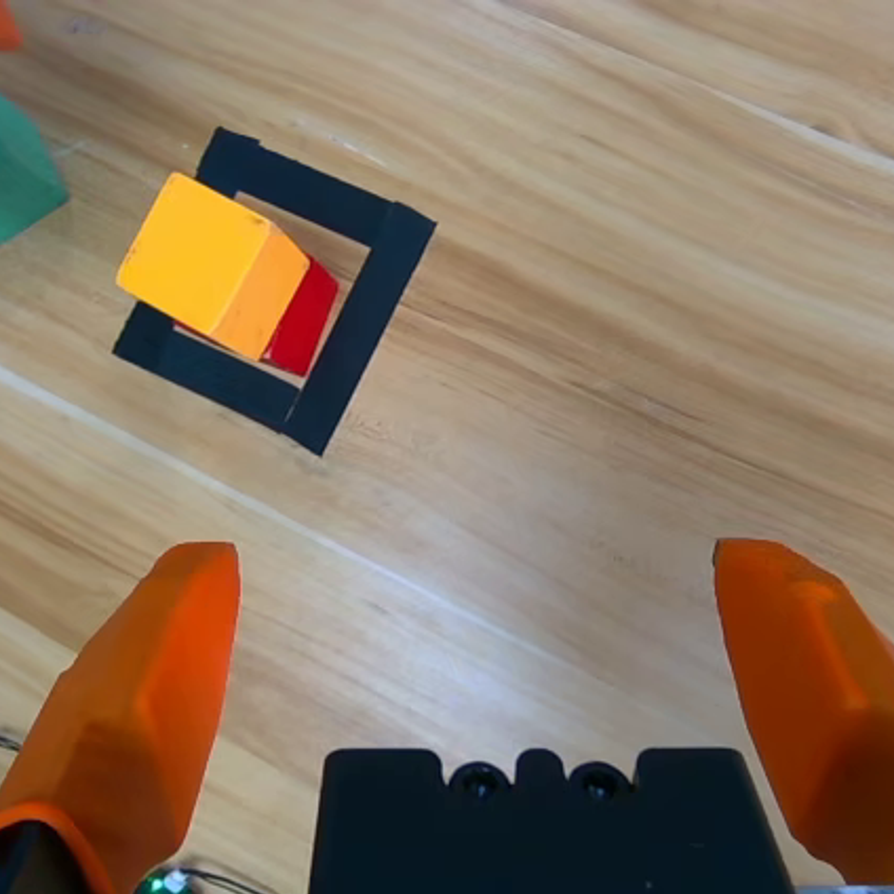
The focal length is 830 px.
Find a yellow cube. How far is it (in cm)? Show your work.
Position in the image: (216, 262)
Endpoints: (142, 227), (288, 307)
Size in the image = sqrt((288 - 142)**2 + (307 - 227)**2) = 166 px
True size ~ 5.1 cm
Distance = focal length * true size / size in the image = 830 * 5.1 / 166 = 25.5 cm
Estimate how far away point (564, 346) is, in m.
0.315
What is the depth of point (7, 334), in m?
0.352
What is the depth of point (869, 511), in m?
0.297
